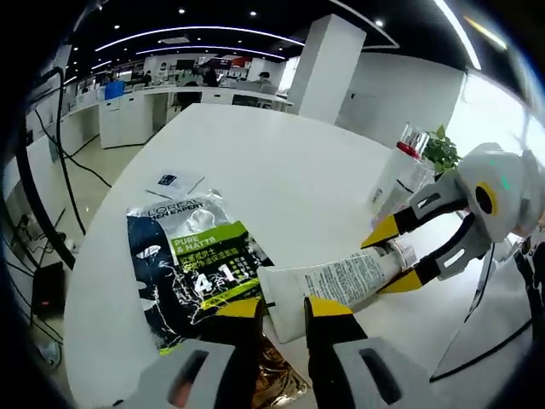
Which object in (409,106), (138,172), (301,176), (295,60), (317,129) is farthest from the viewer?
(295,60)

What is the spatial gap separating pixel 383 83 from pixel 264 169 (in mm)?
3208

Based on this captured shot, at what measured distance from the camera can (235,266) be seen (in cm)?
14.5

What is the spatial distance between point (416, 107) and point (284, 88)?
11.549 ft

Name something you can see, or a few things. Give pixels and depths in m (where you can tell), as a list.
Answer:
- round white table [281, 179]: 0.282 m
- small white card [173, 181]: 0.209 m
- small green plant [443, 152]
- red band [407, 148]

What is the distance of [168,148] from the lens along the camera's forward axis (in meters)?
0.28

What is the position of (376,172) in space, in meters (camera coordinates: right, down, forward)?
(0.296, -0.133, 0.488)

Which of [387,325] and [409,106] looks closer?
[387,325]

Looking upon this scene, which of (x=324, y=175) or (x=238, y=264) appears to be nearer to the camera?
(x=238, y=264)

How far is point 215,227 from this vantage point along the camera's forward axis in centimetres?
17.2

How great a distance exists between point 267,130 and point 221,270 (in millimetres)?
473

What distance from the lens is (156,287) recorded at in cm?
10.6

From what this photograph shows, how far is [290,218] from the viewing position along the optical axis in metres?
0.22

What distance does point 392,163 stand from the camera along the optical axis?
9.15 inches

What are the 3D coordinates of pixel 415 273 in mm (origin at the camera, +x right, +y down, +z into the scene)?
(128, 55, 129)

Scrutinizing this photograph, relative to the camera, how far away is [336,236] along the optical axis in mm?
212

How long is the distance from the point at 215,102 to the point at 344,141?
1.75 metres

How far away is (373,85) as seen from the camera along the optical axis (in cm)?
217.8
